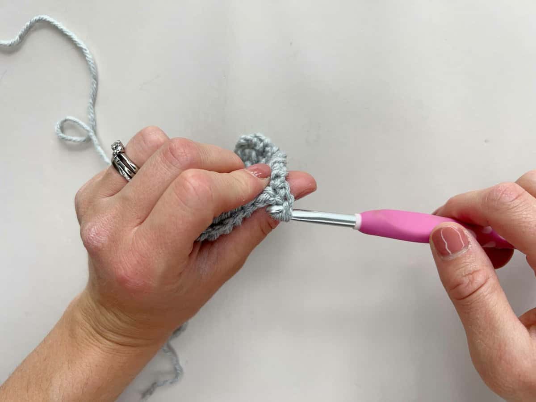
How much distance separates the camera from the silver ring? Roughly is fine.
25cm.

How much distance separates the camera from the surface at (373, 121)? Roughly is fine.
30cm.

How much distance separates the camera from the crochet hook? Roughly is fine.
25cm.

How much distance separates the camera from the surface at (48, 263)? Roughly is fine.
32cm.

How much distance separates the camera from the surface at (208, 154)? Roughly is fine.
25cm.

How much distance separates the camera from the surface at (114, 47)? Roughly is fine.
31cm.

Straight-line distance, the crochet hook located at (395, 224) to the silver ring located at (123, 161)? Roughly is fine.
15cm.

